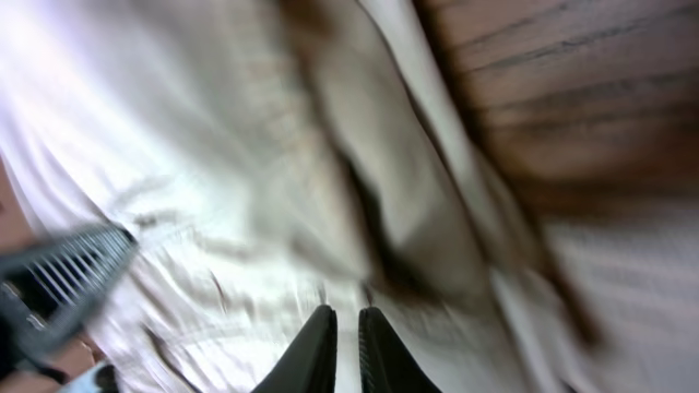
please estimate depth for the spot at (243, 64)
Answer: About 12.0 cm.
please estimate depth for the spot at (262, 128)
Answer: About 12.7 cm.
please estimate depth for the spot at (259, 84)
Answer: About 11.9 cm.
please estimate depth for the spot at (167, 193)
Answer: About 17.9 cm.
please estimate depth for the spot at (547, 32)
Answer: About 6.6 cm.
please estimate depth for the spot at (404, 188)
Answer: About 10.1 cm.
